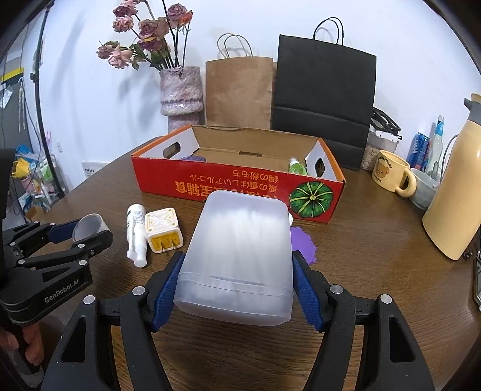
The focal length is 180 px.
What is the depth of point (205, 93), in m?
0.498
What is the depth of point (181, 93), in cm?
41.9
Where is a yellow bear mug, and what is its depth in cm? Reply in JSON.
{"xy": [391, 171], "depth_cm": 31.3}
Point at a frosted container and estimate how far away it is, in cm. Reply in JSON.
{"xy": [236, 270], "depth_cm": 8.9}
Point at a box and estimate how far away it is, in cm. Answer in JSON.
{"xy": [246, 160], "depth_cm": 41.0}
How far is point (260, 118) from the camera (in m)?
0.453
